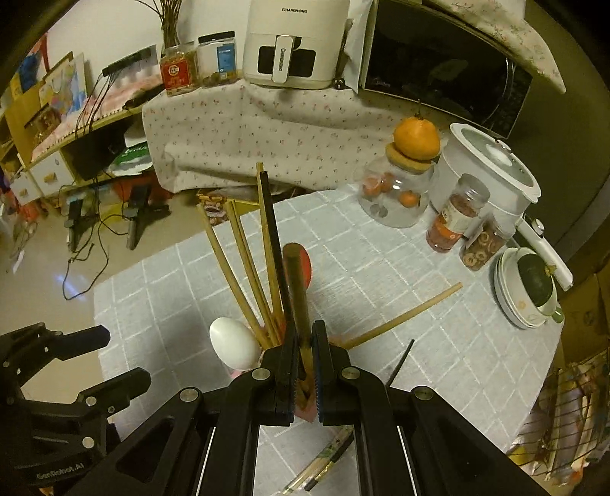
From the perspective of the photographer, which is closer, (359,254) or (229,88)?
(359,254)

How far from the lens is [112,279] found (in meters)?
0.31

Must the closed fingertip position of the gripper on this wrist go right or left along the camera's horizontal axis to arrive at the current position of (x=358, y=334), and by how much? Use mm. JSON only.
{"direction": "right", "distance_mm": 69}

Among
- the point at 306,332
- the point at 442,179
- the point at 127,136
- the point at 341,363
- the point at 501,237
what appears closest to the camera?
the point at 341,363

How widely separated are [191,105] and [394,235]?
22.40 inches

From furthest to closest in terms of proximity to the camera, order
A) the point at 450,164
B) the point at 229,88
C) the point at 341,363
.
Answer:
the point at 229,88 > the point at 450,164 > the point at 341,363

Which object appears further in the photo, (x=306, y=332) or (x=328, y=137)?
(x=328, y=137)

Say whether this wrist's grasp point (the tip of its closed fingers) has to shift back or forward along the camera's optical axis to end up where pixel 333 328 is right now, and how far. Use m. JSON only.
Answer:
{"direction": "forward", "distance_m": 0.174}

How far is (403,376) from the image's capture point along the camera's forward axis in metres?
0.27

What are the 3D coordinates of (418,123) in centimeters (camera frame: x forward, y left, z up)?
(27.6, -17.0, 22.0)

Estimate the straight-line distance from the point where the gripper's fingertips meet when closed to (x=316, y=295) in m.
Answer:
0.20

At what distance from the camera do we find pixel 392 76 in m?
0.35

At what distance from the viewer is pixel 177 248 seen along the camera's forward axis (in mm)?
353

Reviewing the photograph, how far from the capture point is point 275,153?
0.56m

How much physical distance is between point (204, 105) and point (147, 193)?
367 mm

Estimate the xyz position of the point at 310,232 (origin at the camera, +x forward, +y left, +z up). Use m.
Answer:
(0.386, -0.007, 0.060)

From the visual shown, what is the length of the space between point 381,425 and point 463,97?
63.2 centimetres

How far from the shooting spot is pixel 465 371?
0.892 ft

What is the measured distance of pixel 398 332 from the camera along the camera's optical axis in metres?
0.30

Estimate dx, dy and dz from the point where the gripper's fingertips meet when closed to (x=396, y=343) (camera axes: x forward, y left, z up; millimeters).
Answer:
(166, -122, -68)

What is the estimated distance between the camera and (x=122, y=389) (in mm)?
88

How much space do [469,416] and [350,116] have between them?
0.64m

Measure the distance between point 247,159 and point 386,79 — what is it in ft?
1.32

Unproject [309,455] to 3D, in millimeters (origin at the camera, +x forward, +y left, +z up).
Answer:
(214, -3, -222)

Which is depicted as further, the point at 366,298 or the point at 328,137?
the point at 328,137

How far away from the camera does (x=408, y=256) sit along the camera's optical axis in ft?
1.23

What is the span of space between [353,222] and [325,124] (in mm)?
293
